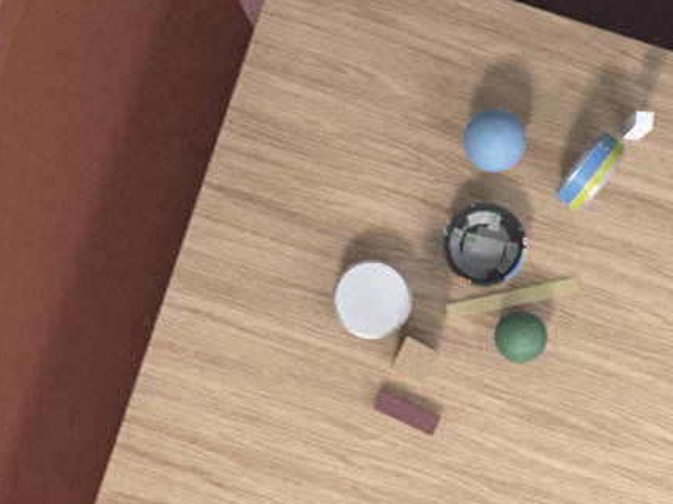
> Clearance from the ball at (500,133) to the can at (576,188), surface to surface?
5.0 cm
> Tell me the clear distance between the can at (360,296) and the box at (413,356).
1.1 cm
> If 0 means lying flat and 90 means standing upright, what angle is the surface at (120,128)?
90 degrees
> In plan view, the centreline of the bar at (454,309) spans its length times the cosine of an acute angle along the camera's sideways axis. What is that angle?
12 degrees
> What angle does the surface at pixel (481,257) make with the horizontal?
0 degrees
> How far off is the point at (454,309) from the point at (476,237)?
8.3 cm
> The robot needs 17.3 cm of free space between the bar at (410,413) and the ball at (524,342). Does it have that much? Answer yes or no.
No
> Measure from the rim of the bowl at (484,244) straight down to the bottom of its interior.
2.7 cm
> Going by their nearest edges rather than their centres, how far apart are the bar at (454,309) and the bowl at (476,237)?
2.1 cm
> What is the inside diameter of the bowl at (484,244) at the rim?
8.2 cm
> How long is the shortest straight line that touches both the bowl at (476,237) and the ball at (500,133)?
3.4 cm
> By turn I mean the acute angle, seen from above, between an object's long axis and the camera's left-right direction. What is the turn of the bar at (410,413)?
25 degrees
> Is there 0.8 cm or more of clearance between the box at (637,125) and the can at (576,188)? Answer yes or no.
Yes
